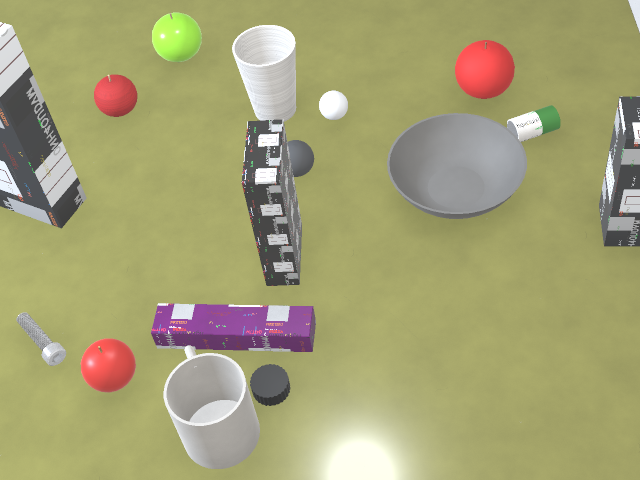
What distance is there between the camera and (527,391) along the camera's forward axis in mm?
1032

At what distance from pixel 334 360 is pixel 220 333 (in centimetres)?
13.1

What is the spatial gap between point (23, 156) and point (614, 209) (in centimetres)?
69.3

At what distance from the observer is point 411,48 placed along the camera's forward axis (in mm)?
1403

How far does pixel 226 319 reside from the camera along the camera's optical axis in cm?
109.1

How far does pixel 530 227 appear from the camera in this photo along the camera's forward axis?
1.17 metres

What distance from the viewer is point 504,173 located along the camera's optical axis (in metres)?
1.21

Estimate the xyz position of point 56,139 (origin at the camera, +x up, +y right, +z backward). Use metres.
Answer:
(0.124, -0.324, -1.184)

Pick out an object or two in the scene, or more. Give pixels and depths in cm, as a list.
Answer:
- box [272,201]: 103.5 cm
- bowl [457,165]: 124.3 cm

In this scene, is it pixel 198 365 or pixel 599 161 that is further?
pixel 599 161

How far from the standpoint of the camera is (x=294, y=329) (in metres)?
1.07

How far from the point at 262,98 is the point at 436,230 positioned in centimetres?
30.2

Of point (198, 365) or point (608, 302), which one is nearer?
point (198, 365)

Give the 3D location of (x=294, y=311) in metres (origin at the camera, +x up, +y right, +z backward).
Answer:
(-0.081, -0.029, -1.088)

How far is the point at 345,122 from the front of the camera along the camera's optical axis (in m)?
1.32

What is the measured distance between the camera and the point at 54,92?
1421 millimetres

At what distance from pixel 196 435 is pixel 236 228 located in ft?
1.10

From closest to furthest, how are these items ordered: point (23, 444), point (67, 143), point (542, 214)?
point (23, 444) → point (542, 214) → point (67, 143)
